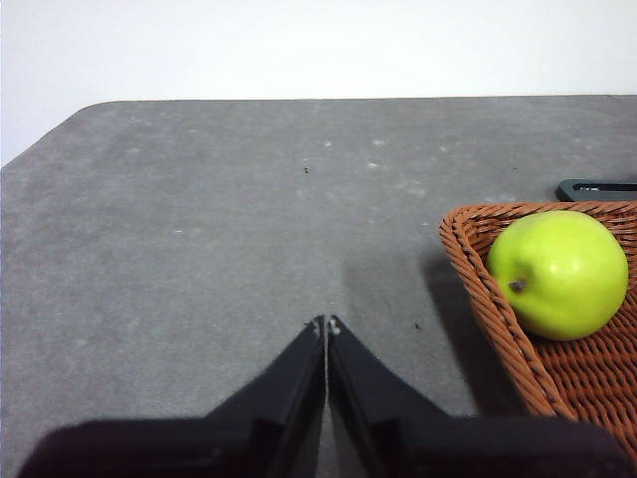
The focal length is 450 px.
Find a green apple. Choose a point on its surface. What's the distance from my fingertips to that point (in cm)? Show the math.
Where the fingertips would meet: at (325, 330), depth ≈ 13.3 cm
Green apple: at (560, 273), depth ≈ 23.1 cm
Forward = object depth - fingertip depth = 23.1 - 13.3 = 9.8 cm
Right of the fingertips ≈ 11.9 cm
Down from the fingertips ≈ -1.0 cm
Straight-line distance = √(forward² + right² + down²) = √(9.8² + 11.9² + (-1.0)²) = 15.4 cm
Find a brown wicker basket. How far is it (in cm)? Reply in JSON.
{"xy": [498, 309], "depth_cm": 22.2}
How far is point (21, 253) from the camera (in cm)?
37.0
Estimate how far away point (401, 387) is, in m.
0.089
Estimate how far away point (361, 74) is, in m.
0.723
